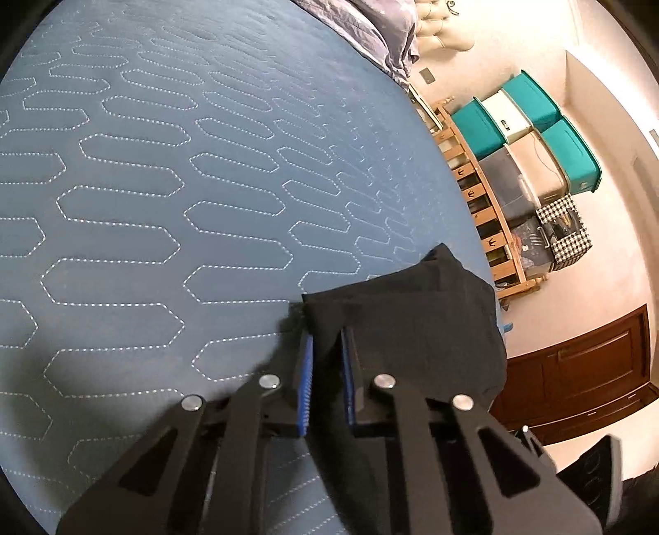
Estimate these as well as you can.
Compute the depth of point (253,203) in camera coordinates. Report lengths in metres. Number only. 0.135
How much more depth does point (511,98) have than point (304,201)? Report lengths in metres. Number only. 1.174
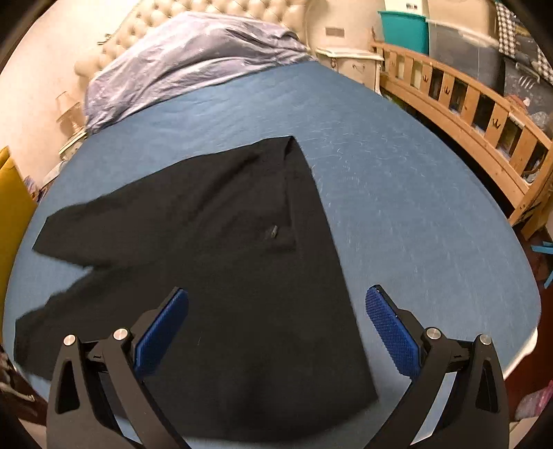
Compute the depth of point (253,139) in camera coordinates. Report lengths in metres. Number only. 0.425
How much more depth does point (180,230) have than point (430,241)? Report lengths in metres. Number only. 0.048
